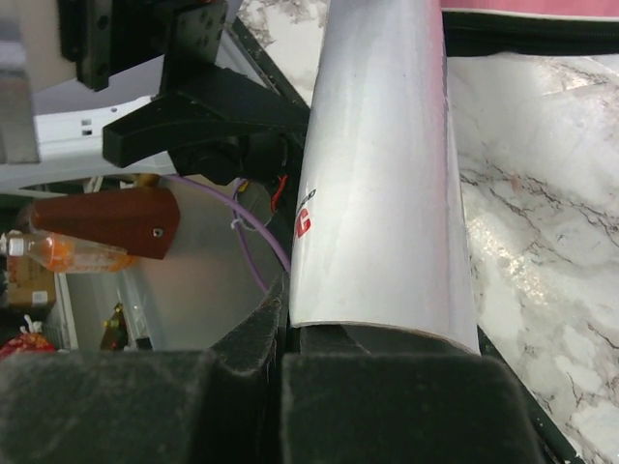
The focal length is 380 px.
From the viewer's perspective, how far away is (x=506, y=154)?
0.931 ft

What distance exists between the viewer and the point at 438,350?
0.099m

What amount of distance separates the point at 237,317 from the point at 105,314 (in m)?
1.940

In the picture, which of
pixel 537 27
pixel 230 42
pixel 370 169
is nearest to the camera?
pixel 370 169

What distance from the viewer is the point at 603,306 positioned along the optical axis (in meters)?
0.238

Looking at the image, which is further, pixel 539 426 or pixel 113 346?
pixel 113 346

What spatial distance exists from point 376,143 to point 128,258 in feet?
2.446

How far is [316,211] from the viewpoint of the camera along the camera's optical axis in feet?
0.385

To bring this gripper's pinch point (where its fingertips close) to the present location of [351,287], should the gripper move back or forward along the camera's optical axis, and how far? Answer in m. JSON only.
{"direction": "back", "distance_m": 0.052}

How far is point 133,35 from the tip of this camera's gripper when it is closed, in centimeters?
13.9

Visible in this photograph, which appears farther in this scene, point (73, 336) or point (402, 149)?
point (73, 336)

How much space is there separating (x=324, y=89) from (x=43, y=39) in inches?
4.08

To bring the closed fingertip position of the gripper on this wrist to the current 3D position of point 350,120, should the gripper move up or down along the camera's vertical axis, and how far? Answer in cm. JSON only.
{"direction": "up", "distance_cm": 5.8}

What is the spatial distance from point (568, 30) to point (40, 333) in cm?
218.6

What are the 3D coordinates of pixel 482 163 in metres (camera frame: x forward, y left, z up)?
(0.296, -0.133, 0.055)

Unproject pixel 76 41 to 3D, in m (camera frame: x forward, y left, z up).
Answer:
(0.149, 0.093, 0.077)

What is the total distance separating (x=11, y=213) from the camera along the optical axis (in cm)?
228.2

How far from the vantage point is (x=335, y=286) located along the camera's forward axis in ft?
0.326

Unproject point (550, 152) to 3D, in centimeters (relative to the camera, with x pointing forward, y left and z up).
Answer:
(26.3, -16.7, 5.7)

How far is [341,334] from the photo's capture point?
0.087 meters

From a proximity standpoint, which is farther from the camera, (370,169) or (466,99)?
(466,99)

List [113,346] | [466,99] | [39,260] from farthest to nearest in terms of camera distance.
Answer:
[113,346] → [39,260] → [466,99]

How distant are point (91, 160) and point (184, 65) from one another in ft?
0.653

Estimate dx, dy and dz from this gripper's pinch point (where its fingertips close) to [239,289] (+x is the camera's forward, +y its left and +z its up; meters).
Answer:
(0.366, 0.093, -0.056)

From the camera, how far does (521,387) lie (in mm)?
269

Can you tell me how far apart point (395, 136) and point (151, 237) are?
1.931 ft

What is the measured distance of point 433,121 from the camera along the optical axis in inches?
5.03
